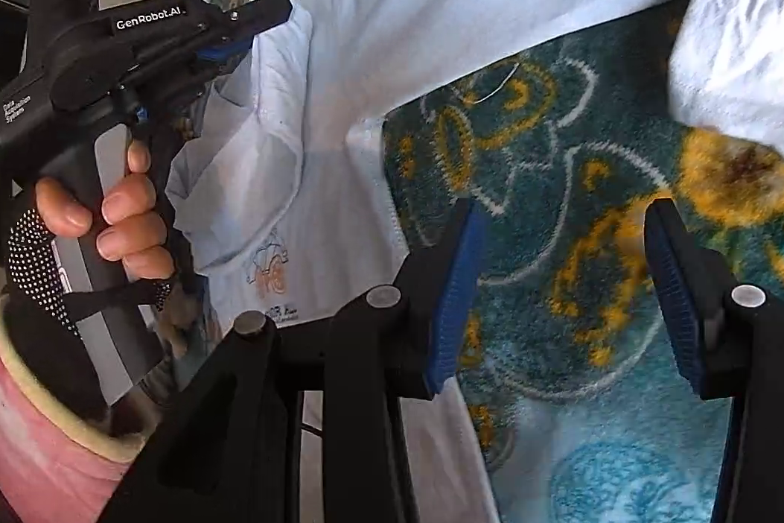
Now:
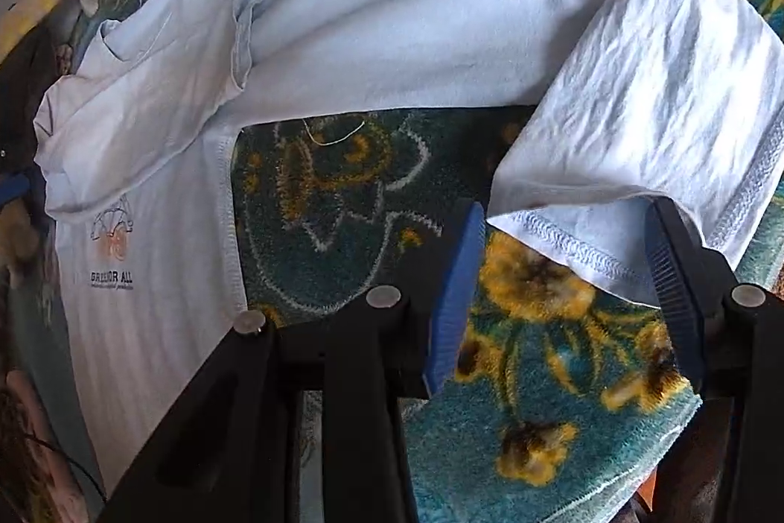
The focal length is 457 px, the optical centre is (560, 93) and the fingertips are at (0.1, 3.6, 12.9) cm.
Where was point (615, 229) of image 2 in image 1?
out of view
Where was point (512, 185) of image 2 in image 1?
[690, 78]
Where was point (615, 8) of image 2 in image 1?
out of view
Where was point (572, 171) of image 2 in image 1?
[749, 42]
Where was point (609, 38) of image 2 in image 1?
out of view
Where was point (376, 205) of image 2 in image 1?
[550, 146]
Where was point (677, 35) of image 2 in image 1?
out of view
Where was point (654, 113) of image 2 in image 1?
out of view
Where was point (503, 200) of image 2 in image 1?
[684, 99]
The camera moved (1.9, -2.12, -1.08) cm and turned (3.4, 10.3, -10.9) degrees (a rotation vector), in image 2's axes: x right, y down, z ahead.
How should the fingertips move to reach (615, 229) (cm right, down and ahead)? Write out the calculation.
Match in image 1: out of view, so can't triangulate
Estimated depth ≈ 14.1 cm
Right of the camera ≈ 1.8 cm
Down from the camera ≈ 4.4 cm
Offset = (right, down, depth) - fingertips = (1.8, 4.4, 14.1) - (0.1, 3.6, 12.9) = (1.7, 0.8, 1.2) cm
Between the fingers? maybe
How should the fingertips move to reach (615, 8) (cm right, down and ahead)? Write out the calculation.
Match in image 1: out of view, so can't triangulate
Estimated depth ≈ 15.4 cm
Right of the camera = (x - centre x) × depth / focal length = (615 - 560) × 15.4 / 457 = 1.9 cm
Down from the camera = (y - centre y) × depth / focal length = (8 - 93) × 15.4 / 457 = -2.9 cm
Offset = (right, down, depth) - fingertips = (1.9, -2.9, 15.4) - (0.1, 3.6, 12.9) = (1.8, -6.5, 2.5) cm
Between the fingers? no
